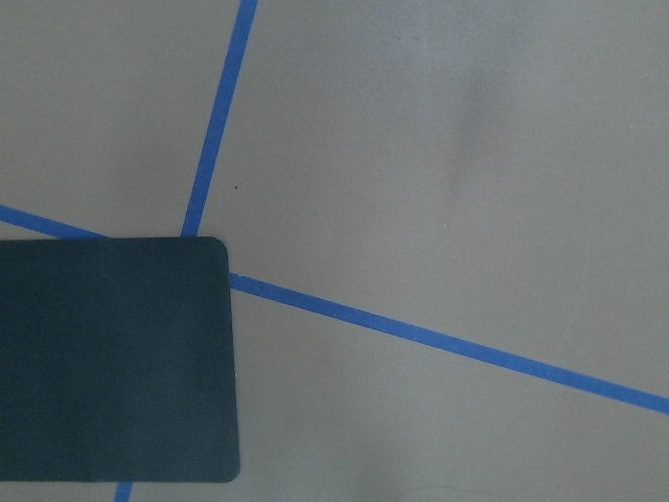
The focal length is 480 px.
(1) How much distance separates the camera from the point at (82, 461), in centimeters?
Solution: approx. 32 cm
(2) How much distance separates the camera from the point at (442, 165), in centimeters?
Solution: approx. 29 cm
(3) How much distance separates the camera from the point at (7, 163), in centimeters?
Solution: approx. 30 cm
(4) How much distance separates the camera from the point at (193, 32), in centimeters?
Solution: approx. 28 cm
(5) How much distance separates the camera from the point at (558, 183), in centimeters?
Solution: approx. 29 cm
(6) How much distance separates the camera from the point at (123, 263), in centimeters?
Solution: approx. 30 cm
